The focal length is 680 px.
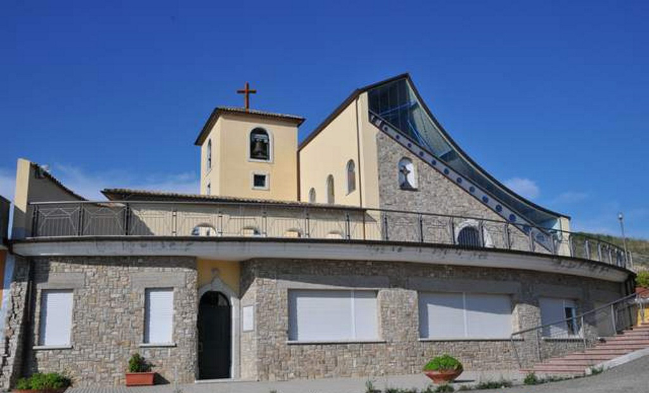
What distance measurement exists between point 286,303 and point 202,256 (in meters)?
2.77

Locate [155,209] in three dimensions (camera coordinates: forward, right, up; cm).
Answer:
(2236, -553, -43)

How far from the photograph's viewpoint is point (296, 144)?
107 feet

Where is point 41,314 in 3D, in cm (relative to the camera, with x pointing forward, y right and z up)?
(1875, -777, -323)

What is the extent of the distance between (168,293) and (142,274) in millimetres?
902

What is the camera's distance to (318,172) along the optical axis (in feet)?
101

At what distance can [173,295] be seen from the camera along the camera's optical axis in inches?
758

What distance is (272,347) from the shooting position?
19375 mm

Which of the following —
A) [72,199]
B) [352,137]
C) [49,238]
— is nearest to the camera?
[49,238]

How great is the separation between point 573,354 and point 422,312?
483 centimetres

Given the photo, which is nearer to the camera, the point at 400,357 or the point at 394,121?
the point at 400,357

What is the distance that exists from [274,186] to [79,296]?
14307 mm

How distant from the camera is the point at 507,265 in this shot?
22938 mm

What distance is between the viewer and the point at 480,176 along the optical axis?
28531mm

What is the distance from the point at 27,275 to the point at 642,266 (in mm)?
35790

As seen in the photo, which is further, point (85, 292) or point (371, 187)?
point (371, 187)

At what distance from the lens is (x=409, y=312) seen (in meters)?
21.2

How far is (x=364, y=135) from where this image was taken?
26.6m

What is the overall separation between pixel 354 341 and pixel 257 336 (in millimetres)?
3037

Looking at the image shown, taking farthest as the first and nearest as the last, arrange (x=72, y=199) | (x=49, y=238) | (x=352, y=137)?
(x=352, y=137)
(x=72, y=199)
(x=49, y=238)

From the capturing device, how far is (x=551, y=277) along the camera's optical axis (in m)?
24.8

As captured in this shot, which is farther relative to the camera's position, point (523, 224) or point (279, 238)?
point (523, 224)

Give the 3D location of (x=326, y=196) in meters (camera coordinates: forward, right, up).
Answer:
(29.72, 0.10, -0.01)
